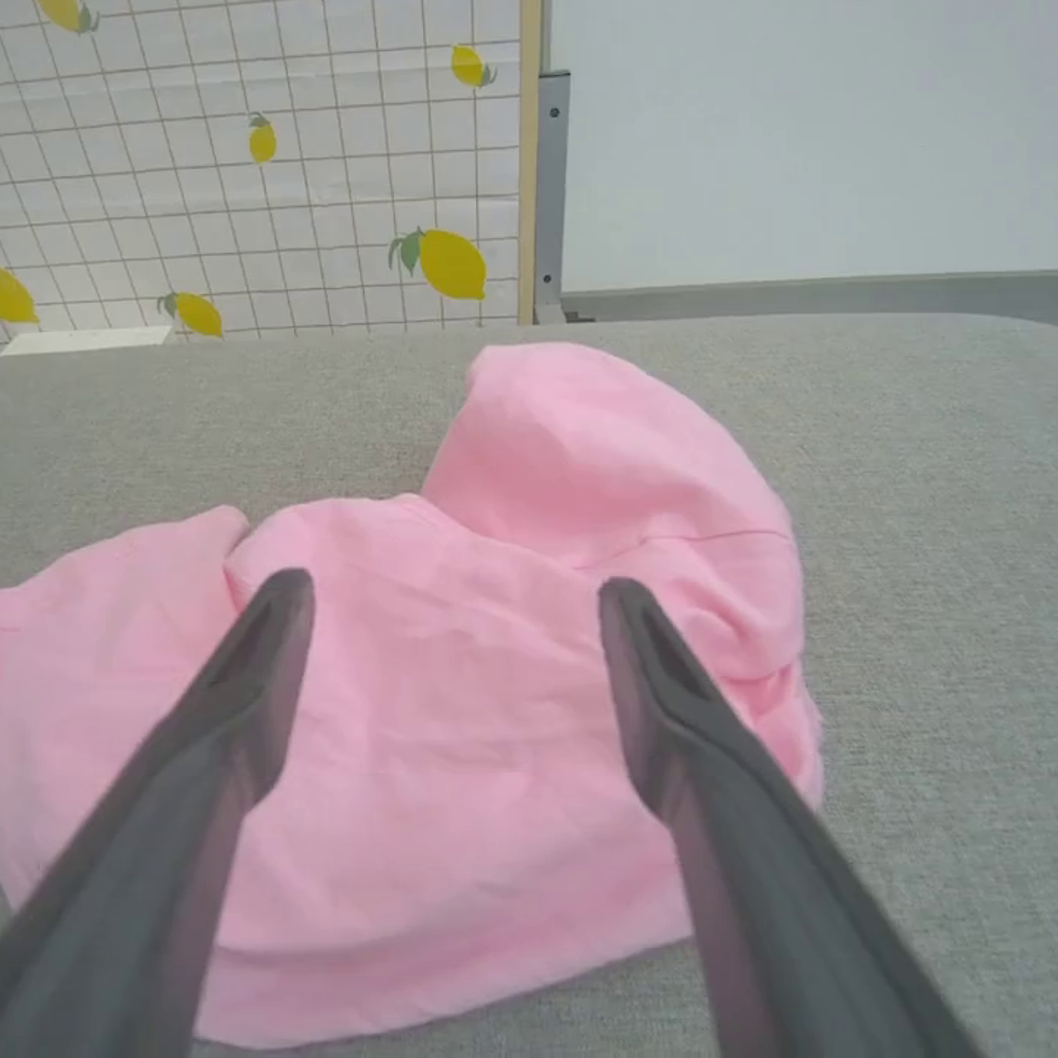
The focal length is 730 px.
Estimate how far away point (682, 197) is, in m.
0.93
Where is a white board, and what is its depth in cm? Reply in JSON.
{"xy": [822, 137], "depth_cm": 87.3}
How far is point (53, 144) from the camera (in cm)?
75.9
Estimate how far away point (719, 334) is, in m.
0.39
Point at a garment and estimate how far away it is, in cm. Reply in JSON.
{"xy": [457, 854], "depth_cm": 14.7}
